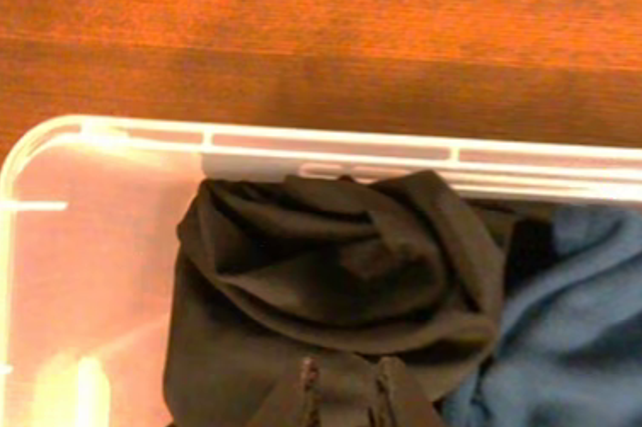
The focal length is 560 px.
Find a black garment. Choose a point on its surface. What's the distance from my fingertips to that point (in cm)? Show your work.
Where the fingertips would meet: pixel (347, 387), depth ≈ 9.5 cm
Black garment: pixel (341, 273), depth ≈ 21.8 cm
Ahead = object depth - fingertip depth = 21.8 - 9.5 = 12.3 cm
Right of the fingertips ≈ -0.4 cm
Down from the fingertips ≈ -0.2 cm
Straight-line distance = sqrt(ahead^2 + right^2 + down^2) = sqrt(12.3^2 + (-0.4)^2 + (-0.2)^2) = 12.3 cm
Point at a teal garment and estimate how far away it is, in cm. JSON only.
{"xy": [625, 400], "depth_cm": 22.6}
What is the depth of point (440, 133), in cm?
31.1
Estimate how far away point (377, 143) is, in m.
0.18
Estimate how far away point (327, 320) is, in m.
0.21
